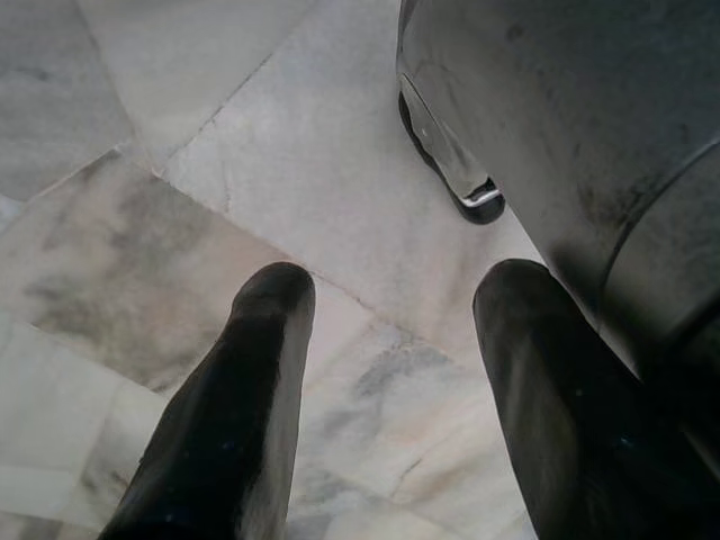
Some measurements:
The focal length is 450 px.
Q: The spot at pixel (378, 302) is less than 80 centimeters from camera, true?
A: Yes
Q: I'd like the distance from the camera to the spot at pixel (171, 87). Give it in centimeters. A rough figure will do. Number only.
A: 51
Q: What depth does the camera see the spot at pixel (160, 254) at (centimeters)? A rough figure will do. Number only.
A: 58
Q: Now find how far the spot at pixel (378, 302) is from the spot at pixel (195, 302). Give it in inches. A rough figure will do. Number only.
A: 10
